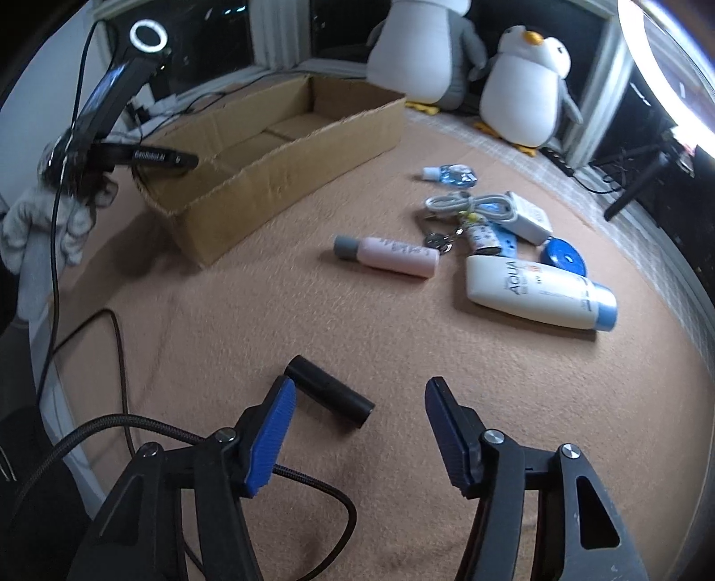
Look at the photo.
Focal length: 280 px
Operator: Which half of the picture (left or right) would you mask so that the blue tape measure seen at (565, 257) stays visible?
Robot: left
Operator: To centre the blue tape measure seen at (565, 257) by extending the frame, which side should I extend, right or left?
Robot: right
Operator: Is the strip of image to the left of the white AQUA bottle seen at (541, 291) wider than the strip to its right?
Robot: yes
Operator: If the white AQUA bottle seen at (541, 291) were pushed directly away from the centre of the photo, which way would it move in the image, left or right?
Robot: right
